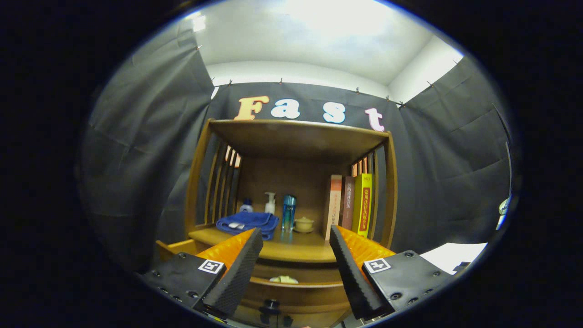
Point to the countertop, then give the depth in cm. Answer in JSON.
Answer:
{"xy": [300, 249], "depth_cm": 38.6}

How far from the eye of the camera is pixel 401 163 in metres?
1.07

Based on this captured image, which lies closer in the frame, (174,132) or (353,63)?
(174,132)

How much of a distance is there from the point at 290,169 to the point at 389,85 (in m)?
2.83

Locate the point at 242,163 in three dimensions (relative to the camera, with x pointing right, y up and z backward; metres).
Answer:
(-0.281, 0.037, -0.751)

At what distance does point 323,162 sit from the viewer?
29.64 inches

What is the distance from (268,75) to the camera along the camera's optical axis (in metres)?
1.69

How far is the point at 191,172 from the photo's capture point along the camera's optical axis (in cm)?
35.8

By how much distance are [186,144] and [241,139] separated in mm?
854

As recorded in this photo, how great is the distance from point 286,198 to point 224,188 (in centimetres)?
27.3

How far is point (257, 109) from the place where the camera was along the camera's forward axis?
1176mm

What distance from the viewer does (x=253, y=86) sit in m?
1.27

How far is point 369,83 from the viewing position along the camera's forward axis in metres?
1.84

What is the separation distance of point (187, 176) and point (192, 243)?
0.88m

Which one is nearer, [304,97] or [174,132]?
[174,132]

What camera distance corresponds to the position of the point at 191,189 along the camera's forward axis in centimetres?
35.2

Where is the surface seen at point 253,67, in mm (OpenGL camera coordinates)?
(-690, 1892, -1771)

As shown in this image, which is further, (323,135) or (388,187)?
(323,135)
